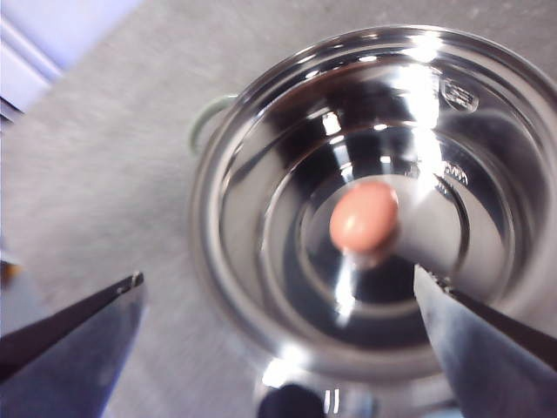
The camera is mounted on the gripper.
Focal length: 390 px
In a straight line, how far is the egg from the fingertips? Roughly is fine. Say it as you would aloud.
fifteen centimetres
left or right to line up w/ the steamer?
left
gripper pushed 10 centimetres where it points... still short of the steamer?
yes
